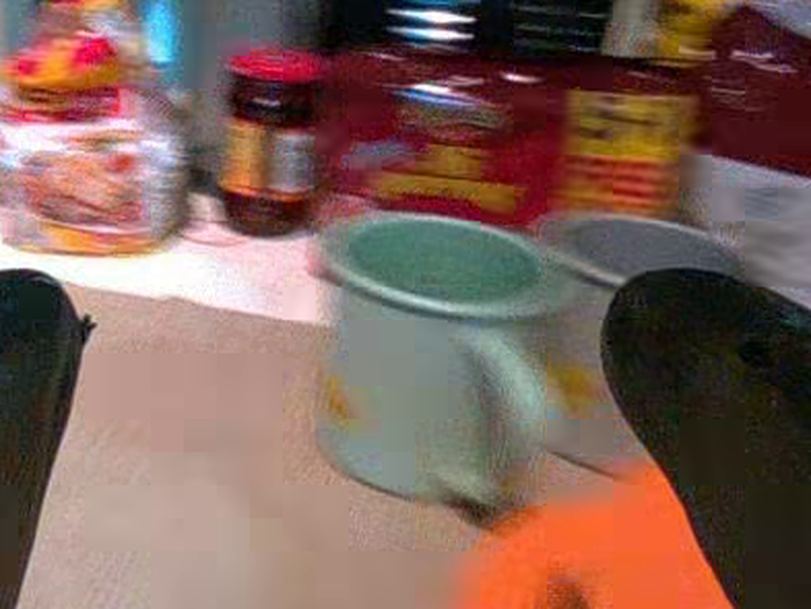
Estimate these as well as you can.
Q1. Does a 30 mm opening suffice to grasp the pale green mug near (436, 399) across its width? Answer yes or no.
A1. No

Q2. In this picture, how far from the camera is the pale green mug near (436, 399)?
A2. 0.274 m

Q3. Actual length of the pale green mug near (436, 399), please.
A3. 0.106 m

